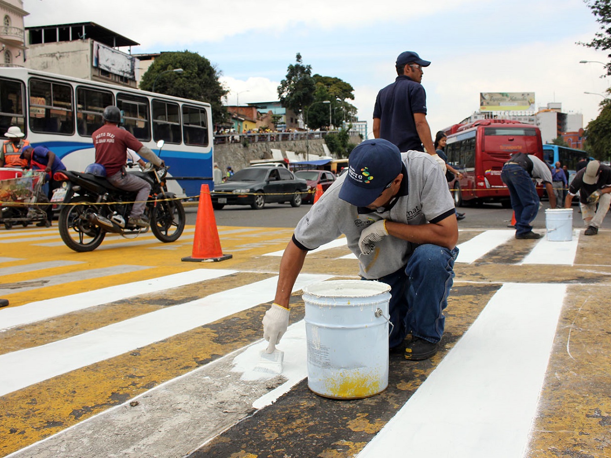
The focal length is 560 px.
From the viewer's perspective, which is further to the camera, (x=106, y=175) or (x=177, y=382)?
(x=106, y=175)

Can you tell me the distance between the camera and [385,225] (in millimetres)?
2680

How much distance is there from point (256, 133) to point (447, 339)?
6372 centimetres

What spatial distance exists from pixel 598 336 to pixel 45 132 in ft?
40.9

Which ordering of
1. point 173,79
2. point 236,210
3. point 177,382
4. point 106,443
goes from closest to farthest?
point 106,443 → point 177,382 → point 236,210 → point 173,79

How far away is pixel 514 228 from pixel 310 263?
5.23 meters

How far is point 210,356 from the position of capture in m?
3.02

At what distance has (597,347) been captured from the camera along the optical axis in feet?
9.67

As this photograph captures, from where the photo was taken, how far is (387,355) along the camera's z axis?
97.6 inches

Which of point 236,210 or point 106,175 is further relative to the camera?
point 236,210

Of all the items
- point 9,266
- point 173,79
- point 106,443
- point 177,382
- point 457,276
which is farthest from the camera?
point 173,79

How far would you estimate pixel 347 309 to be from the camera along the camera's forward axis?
7.67 feet

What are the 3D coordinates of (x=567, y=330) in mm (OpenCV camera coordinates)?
(1563, 606, 3296)

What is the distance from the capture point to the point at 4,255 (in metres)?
7.10

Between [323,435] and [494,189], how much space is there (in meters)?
17.7

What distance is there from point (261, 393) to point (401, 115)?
3.50m

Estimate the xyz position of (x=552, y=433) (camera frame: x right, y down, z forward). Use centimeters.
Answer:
(90, 75, 202)

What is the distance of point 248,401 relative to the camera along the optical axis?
7.86 feet

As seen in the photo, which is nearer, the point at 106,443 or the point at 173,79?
the point at 106,443

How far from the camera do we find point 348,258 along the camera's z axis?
21.2ft

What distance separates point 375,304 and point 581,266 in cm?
401

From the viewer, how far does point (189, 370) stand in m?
2.80

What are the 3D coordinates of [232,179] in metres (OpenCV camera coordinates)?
(-2.71, -1.84, 20.64)
